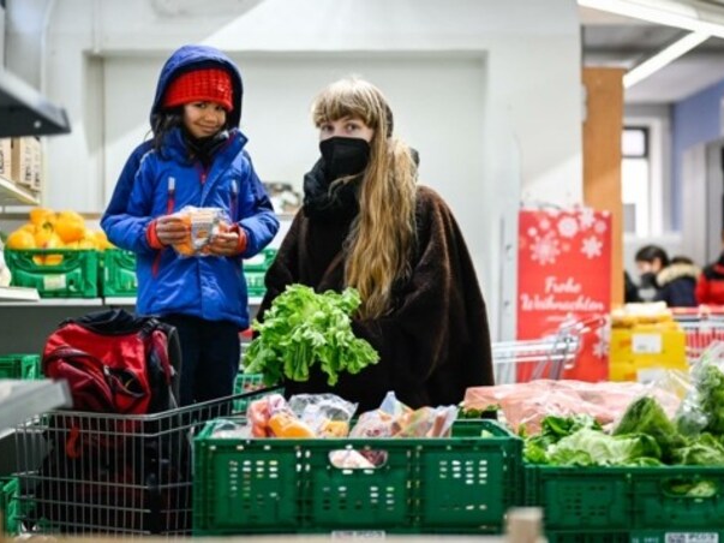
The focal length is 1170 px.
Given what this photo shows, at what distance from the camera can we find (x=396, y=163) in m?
3.67

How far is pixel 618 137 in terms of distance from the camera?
27.5ft

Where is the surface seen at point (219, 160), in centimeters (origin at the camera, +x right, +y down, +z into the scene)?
(-47, -37, 385)

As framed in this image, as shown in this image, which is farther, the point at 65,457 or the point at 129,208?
the point at 129,208

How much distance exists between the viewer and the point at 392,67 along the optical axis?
26.2ft

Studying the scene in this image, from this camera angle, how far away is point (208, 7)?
7.65 m

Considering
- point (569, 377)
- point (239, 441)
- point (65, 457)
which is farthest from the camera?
point (569, 377)

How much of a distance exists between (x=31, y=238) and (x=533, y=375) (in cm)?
261

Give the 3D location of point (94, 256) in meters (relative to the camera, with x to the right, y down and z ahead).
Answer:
(-1.35, -0.08, 5.87)

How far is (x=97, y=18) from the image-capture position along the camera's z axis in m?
7.54

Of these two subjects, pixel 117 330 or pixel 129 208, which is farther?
pixel 129 208

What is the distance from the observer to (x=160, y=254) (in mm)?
3793

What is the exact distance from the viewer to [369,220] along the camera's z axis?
3596mm

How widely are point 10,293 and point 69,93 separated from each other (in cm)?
306

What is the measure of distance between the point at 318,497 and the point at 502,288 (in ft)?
16.1

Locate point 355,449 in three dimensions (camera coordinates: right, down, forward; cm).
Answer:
(-1, 39, 257)

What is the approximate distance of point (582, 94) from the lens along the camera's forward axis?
8.32 meters

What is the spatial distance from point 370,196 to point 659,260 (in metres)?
9.83

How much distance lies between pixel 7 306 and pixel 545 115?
3.72m

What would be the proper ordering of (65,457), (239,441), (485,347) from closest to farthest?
1. (239,441)
2. (65,457)
3. (485,347)

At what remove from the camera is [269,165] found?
790 cm

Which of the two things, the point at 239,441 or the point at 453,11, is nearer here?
the point at 239,441

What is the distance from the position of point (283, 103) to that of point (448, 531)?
5.65 meters
